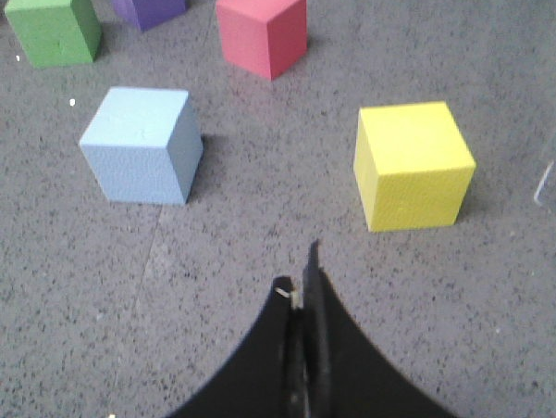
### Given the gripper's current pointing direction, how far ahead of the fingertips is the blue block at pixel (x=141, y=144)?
19.2 centimetres or so.

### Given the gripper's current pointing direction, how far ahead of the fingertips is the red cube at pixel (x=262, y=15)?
33.2 centimetres or so.

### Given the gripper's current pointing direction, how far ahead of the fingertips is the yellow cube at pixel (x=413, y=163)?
16.8 centimetres or so.

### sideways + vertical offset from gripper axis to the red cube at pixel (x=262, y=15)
Jog 3.3 centimetres to the left and 6.9 centimetres up.

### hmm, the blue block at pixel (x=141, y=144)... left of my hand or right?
Going by the photo, left.

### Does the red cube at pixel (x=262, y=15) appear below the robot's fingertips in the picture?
No.

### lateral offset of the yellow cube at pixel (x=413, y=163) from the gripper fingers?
Probably 6.9 centimetres to the right.

